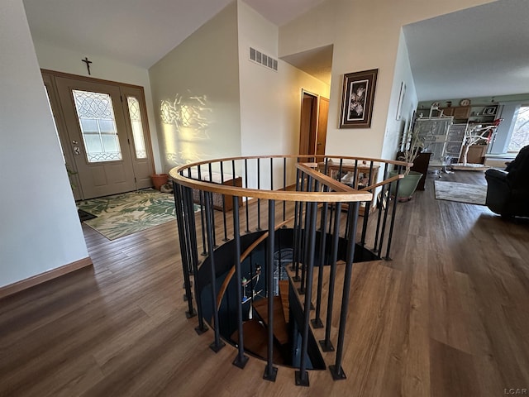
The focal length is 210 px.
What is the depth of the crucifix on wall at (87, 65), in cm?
375.2
